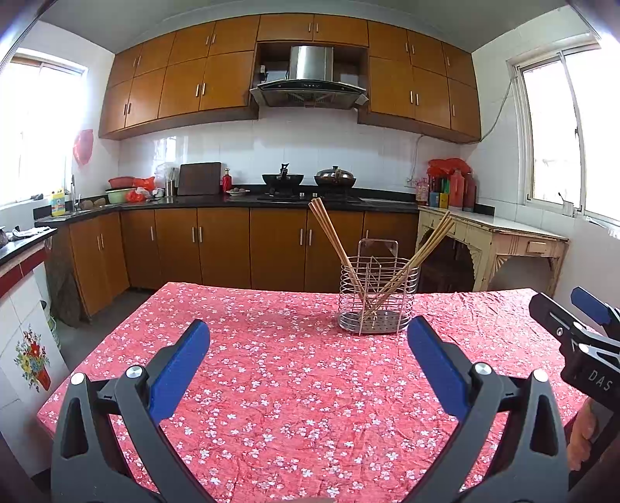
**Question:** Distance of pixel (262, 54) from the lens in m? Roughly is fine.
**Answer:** Around 1.5m.

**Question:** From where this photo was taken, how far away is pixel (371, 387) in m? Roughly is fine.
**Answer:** It's about 0.3m away.

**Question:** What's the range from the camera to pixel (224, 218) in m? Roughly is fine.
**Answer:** That's 1.5m.

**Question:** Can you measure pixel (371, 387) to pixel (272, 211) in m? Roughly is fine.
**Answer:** Roughly 1.3m.

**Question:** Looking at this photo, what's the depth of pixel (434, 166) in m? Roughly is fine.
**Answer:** Approximately 1.8m.

